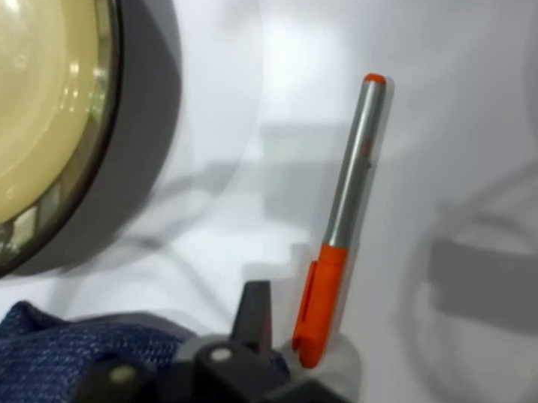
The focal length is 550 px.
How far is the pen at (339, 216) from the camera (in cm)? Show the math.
Physical size ≈ 14.0 cm
Edges: (303, 366), (374, 74)
Size in the image = √((374 - 303)² + (366 - 74)²) = 301 px
Depth = focal length · physical size / size in the image = 550 · 14.0 / 301 = 25.6 cm
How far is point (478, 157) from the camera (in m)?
0.249
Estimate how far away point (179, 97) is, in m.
0.240
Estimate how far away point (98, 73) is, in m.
0.197
